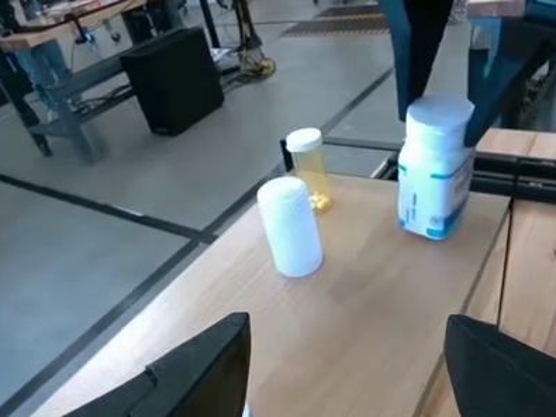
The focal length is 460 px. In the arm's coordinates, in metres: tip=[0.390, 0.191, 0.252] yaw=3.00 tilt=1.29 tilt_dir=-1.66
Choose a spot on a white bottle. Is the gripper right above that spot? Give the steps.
White bottle: pixel (435, 159)
Spot straight below the gripper: below the picture
Error right in the picture ≈ 0.052 m
Error up in the picture ≈ 0.168 m
Picture right, in the arm's axes = (cos(yaw), sin(yaw)) = (cos(3.00), sin(3.00)) = (-0.990, 0.141)
Picture up, in the arm's axes = (-sin(yaw), cos(yaw)) = (-0.141, -0.990)
Move = error right × picture right + error up × picture up = 0.052 × (-0.990, 0.141) + 0.168 × (-0.141, -0.990) = (-0.075, -0.159) m
Target = tip + move = (0.390, 0.191) + (-0.075, -0.159) = (0.315, 0.032) m
Length of the move = √((-0.075)² + (-0.159)²) = 0.176 m
Lined up (within 0.02 m)? 0.176 ≥ 0.02, so no
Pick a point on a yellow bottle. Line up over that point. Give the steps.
Yellow bottle: pixel (304, 140)
Spot straight below the gripper: below the picture
Error right in the picture ≈ -0.028 m
Error up in the picture ≈ 0.244 m
Picture right, in the arm's axes = (cos(yaw), sin(yaw)) = (cos(3.00), sin(3.00)) = (-0.990, 0.141)
Picture up, in the arm's axes = (-sin(yaw), cos(yaw)) = (-0.141, -0.990)
Move = error right × picture right + error up × picture up = -0.028 × (-0.990, 0.141) + 0.244 × (-0.141, -0.990) = (-0.007, -0.246) m
Target = tip + move = (0.390, 0.191) + (-0.007, -0.246) = (0.383, -0.055) m
Length of the move = √((-0.007)² + (-0.246)²) = 0.246 m
Lined up to begin with (within 0.02 m)? 0.246 ≥ 0.02, so no
